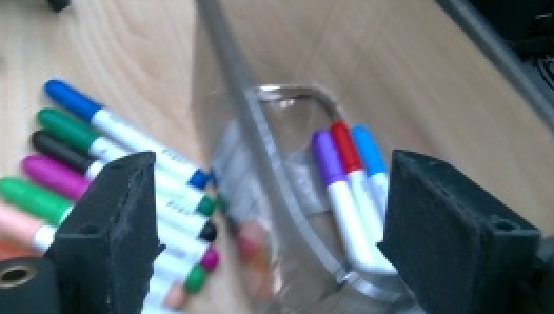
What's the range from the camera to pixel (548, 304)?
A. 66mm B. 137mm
A. 66mm
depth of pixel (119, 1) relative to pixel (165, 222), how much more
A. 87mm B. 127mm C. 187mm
B. 127mm
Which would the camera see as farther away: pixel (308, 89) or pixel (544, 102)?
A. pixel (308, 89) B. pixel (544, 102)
A. pixel (308, 89)
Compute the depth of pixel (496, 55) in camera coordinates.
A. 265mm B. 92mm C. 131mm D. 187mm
A. 265mm
